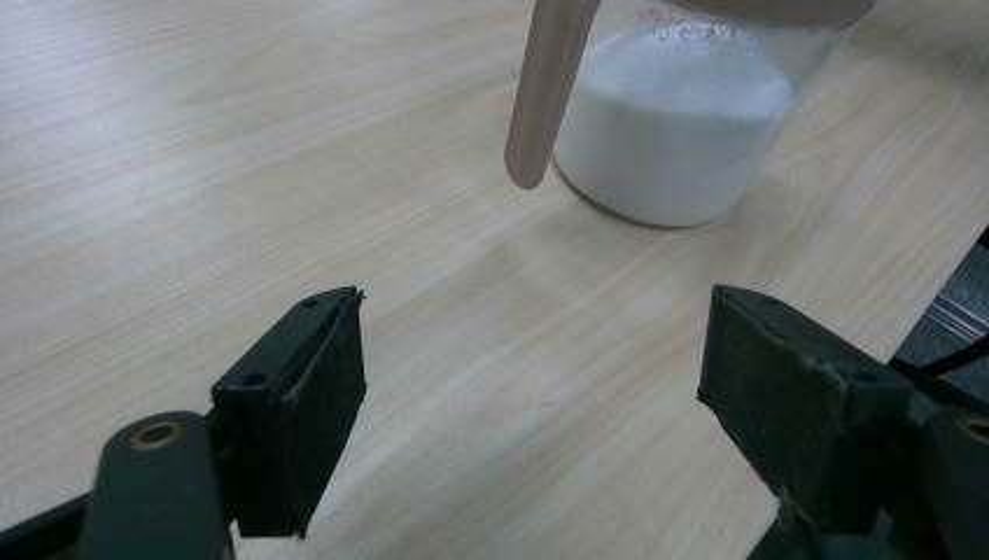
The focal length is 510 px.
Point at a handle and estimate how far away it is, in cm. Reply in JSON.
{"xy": [544, 99], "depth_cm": 13.6}
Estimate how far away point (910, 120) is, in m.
0.257
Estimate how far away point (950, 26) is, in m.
0.337
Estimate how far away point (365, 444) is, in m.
0.124
